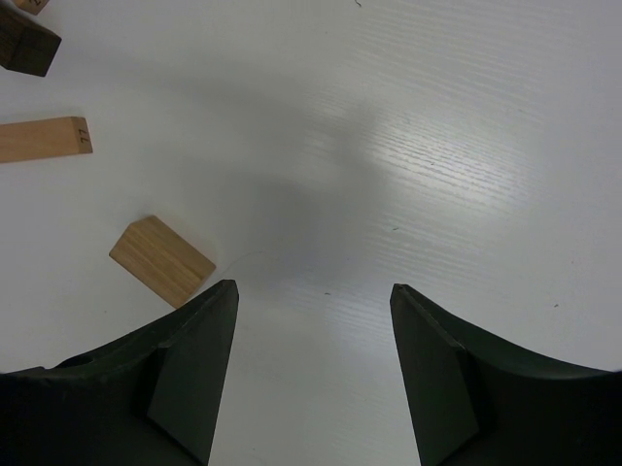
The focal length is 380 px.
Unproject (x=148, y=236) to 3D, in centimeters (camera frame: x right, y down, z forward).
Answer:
(-11.1, -0.1, 24.9)

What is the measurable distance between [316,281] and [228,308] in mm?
137

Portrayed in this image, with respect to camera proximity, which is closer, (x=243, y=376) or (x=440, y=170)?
(x=440, y=170)

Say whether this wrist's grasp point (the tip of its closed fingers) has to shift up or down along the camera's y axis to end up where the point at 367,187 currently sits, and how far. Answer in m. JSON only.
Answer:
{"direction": "up", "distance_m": 0.055}

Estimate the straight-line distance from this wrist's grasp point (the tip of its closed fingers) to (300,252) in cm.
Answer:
12.0

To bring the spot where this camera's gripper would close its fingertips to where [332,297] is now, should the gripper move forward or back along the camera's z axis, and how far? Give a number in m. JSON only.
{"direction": "forward", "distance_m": 0.126}

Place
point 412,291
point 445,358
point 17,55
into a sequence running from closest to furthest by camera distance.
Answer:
point 445,358 → point 412,291 → point 17,55

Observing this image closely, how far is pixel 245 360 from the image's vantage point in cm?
29.4

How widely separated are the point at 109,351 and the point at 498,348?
0.277ft

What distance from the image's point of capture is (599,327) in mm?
263

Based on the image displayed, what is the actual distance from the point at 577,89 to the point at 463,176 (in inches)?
3.23

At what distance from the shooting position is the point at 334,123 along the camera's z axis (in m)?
0.245

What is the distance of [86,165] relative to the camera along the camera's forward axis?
0.874ft

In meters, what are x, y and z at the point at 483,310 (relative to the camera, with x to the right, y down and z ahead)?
(0.116, 0.051, 0.267)

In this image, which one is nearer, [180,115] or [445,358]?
[445,358]

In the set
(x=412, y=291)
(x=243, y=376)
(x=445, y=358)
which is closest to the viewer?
(x=445, y=358)

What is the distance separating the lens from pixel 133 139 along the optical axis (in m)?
0.259

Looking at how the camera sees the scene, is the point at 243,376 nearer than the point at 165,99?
No

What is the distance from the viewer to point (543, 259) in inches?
10.02

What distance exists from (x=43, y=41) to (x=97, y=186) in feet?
0.310

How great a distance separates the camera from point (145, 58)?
0.805 ft

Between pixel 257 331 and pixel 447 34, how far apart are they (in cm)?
23.6

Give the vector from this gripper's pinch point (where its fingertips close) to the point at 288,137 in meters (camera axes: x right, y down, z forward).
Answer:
(-0.017, -0.087, 0.101)

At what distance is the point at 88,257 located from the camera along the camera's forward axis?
28.4 centimetres

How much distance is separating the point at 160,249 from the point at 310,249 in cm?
9.9

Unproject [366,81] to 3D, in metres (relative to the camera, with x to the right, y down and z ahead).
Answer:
(0.030, -0.098, 0.237)

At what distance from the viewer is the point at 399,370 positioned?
0.932 ft
